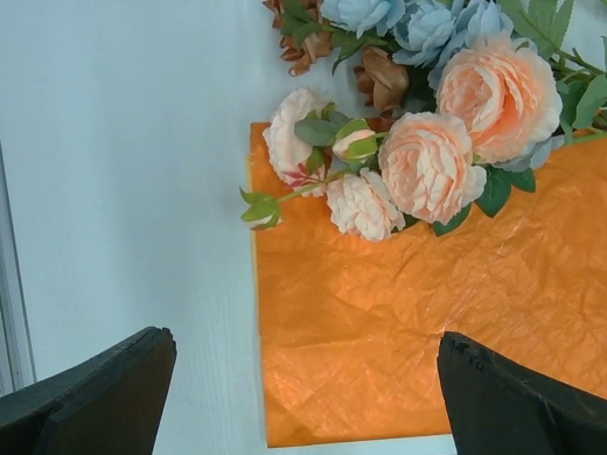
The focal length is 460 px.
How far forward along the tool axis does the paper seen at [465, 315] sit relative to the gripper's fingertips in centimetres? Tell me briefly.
14.9cm or so.
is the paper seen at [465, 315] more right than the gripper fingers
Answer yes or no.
yes
